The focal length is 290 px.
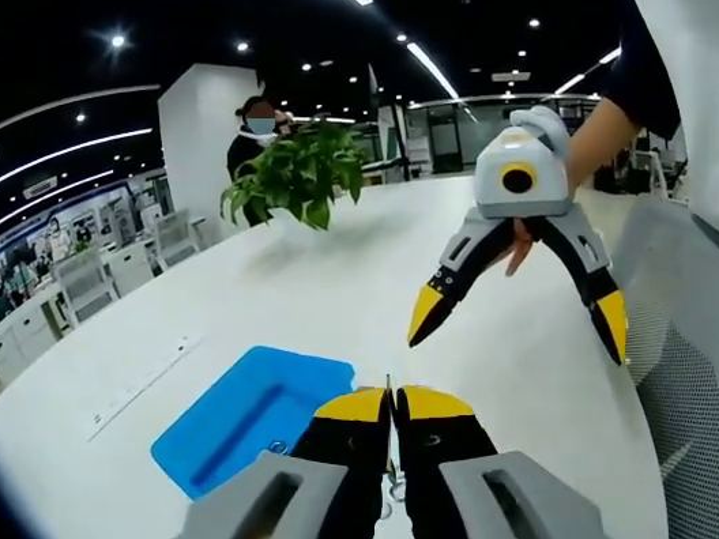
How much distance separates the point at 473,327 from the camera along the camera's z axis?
1.057 feet

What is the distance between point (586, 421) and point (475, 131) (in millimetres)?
5975

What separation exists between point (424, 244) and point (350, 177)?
0.779ft

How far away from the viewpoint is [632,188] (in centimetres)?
311.6

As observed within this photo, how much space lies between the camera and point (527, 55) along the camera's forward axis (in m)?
3.254

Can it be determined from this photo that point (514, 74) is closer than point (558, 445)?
No

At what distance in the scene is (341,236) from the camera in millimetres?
820

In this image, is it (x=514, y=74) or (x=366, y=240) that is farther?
(x=514, y=74)

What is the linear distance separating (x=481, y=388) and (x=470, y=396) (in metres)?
0.014

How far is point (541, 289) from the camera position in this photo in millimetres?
355

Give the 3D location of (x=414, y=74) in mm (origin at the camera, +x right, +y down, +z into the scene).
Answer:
(892, -3474, 4192)

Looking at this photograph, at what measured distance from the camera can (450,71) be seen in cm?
412.4

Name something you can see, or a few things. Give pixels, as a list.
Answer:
- tweezers [387, 392]

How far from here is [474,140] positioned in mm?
5021

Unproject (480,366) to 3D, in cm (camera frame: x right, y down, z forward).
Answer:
(11.9, 9.9, 25.9)

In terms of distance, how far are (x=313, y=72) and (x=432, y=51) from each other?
1905 millimetres

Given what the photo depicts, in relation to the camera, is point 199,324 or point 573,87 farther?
point 573,87

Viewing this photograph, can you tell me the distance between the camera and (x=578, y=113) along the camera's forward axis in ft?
13.043
